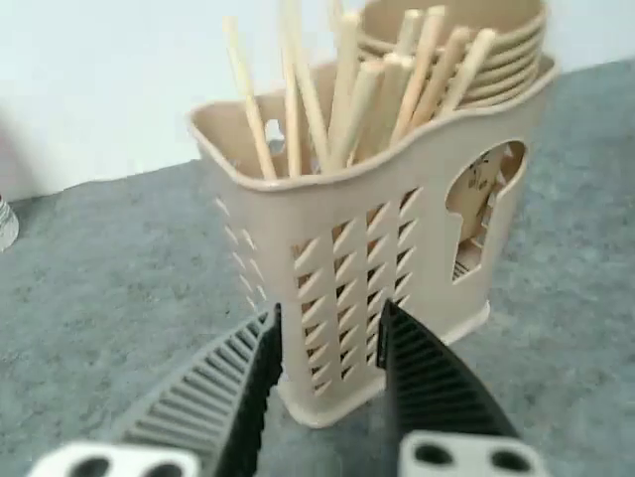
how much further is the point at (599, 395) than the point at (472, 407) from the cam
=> approximately 5.2 inches
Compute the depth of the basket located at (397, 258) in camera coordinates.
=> approximately 7.6 inches
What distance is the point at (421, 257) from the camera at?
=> approximately 7.9 inches
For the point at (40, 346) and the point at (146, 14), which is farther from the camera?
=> the point at (146, 14)
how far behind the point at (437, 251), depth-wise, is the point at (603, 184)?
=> approximately 4.0 inches
